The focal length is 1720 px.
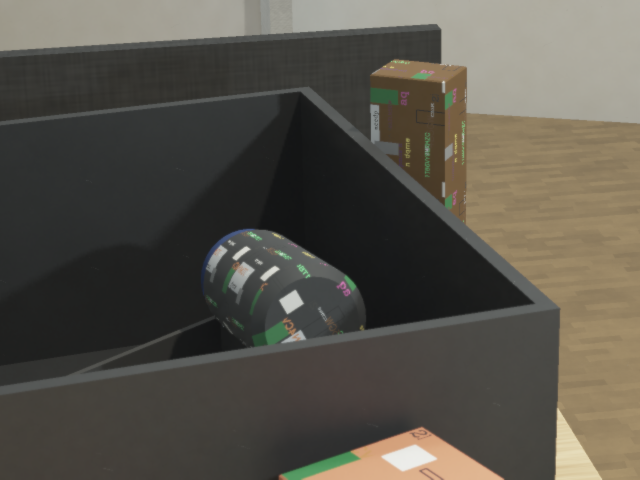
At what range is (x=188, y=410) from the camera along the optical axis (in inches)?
30.21

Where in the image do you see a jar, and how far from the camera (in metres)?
(277,291), 0.915 metres

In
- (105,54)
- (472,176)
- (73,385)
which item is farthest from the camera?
(472,176)

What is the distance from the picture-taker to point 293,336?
921 mm

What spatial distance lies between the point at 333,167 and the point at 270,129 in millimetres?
73

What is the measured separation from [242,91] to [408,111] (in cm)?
36.0

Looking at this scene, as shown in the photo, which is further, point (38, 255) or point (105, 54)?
point (105, 54)

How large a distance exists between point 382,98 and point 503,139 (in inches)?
119.03

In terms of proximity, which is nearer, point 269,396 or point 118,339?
point 269,396

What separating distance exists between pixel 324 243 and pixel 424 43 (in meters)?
0.310

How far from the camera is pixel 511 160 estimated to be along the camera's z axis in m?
3.907

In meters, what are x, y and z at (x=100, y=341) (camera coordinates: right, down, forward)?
(-0.149, 0.069, 1.173)

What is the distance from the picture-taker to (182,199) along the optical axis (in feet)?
3.792

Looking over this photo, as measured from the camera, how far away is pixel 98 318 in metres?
1.167

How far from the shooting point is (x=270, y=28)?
404.6 cm

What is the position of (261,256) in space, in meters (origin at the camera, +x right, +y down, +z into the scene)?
(-0.033, 0.009, 0.962)

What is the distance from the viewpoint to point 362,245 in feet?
3.498

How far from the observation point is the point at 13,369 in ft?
3.776
